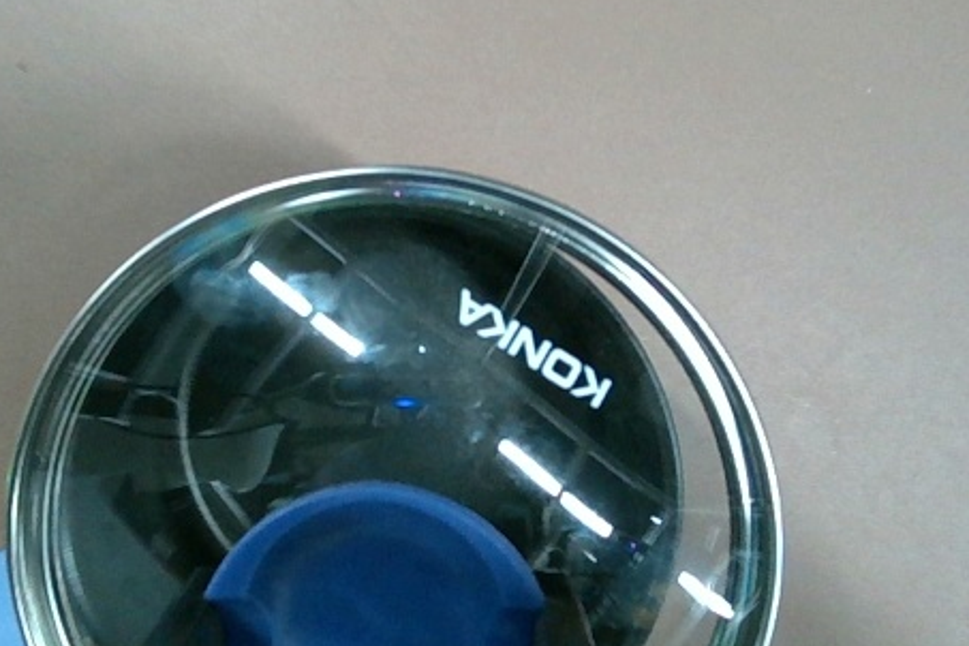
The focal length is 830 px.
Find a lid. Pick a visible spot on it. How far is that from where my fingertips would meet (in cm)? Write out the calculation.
Where the fingertips would meet: at (380, 643), depth ~ 16.4 cm
Lid: at (437, 332), depth ~ 18.2 cm
Ahead = object depth - fingertip depth = 18.2 - 16.4 = 1.8 cm
Right of the fingertips ~ 1.1 cm
Down from the fingertips ~ -6.2 cm
Distance = sqrt(ahead**2 + right**2 + down**2) = sqrt(1.8**2 + 1.1**2 + (-6.2)**2) = 6.5 cm
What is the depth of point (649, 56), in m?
0.290
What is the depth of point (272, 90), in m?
0.290
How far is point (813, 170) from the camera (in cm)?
29.5
